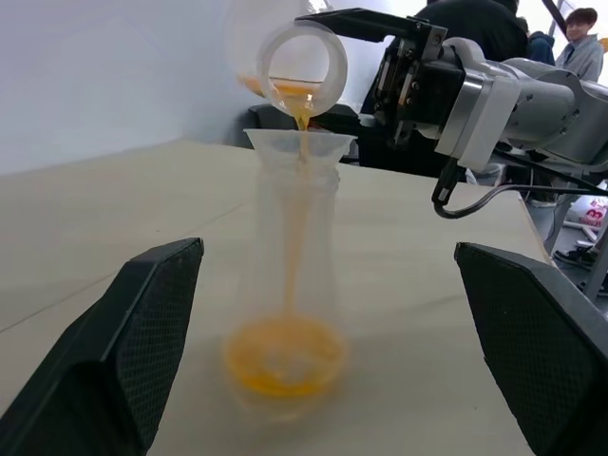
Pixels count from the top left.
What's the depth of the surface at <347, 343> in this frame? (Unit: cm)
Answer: roughly 27 centimetres
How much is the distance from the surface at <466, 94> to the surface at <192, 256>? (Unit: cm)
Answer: roughly 18 centimetres
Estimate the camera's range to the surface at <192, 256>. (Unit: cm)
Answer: roughly 9 centimetres
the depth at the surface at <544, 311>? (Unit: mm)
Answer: roughly 67 millimetres
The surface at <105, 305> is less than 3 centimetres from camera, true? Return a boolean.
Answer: false
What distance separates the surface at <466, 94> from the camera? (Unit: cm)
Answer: roughly 21 centimetres
